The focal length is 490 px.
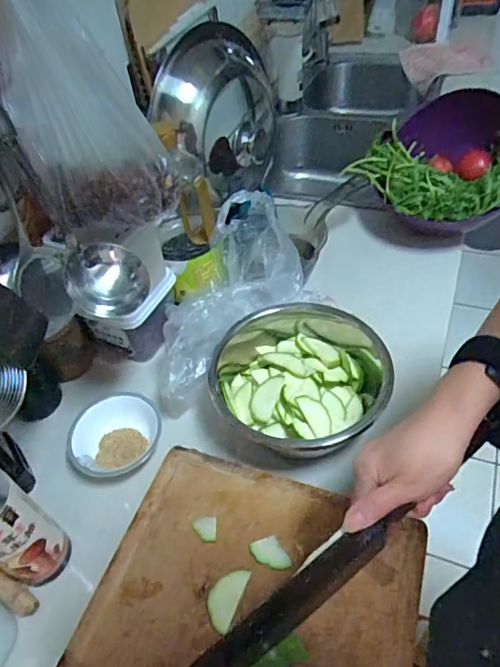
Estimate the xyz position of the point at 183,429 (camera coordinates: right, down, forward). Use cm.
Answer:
(-9.2, 13.2, 66.1)

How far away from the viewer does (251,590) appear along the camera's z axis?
48.8 cm

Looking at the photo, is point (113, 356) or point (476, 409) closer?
point (476, 409)

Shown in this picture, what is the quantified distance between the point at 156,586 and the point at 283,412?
0.764 ft

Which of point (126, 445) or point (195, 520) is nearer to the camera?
point (195, 520)

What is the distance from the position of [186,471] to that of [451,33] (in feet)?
4.82

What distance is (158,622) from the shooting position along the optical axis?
1.533 ft

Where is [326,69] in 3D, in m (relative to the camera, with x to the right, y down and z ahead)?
(0.206, -0.714, 1.343)

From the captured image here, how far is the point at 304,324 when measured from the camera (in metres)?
0.69

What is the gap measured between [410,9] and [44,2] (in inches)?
51.36

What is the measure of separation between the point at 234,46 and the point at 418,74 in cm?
74.7

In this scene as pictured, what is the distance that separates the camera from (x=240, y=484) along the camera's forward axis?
55.6cm

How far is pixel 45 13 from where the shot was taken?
440 millimetres

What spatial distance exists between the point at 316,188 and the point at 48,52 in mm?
1015

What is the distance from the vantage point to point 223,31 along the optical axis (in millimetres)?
753

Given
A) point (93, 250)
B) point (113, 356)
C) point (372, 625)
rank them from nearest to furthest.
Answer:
1. point (372, 625)
2. point (93, 250)
3. point (113, 356)

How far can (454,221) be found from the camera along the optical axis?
2.565 ft

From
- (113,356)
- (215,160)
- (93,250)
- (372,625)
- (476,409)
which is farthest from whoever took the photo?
(215,160)

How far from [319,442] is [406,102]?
1.15m

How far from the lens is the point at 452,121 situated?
85.3 centimetres

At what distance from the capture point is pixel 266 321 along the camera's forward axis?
68.9 centimetres

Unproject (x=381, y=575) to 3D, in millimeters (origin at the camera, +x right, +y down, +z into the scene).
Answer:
(130, 240, 480)
